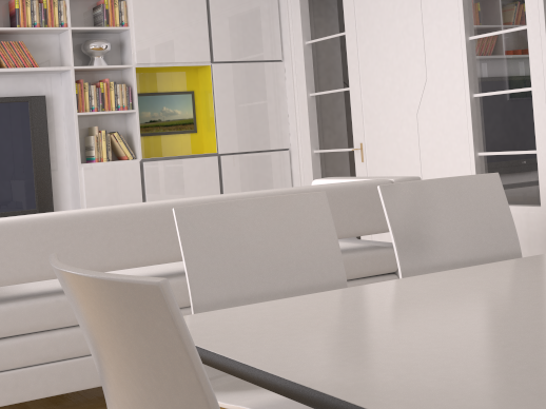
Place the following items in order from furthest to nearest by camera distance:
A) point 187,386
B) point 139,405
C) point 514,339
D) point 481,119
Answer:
1. point 481,119
2. point 514,339
3. point 139,405
4. point 187,386

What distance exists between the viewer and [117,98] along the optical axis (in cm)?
800

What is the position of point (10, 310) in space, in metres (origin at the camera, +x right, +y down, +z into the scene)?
(-1.04, 0.42, 3.76)

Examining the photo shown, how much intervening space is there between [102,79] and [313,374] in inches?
277

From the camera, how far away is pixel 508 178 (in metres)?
6.32

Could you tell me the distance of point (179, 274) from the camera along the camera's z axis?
4.18 meters

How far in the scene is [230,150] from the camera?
845cm

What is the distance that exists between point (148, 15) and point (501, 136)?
132 inches

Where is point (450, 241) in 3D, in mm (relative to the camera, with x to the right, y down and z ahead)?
(543, 113, 2869)

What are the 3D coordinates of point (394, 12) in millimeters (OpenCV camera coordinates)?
(944, -1489, 7141)

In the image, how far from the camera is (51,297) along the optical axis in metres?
3.85

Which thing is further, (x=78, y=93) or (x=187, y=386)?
(x=78, y=93)

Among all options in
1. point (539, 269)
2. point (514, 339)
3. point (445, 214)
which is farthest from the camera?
point (445, 214)

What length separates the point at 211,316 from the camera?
6.55 ft

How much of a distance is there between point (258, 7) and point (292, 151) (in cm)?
137

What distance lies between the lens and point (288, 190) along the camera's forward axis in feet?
14.3

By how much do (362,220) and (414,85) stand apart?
273 cm

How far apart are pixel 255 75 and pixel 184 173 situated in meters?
1.15

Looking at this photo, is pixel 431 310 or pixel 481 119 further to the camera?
pixel 481 119

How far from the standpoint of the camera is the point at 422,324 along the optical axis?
5.75ft

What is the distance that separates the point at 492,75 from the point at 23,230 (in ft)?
12.2

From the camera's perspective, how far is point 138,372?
1272 millimetres

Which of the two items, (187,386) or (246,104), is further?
(246,104)
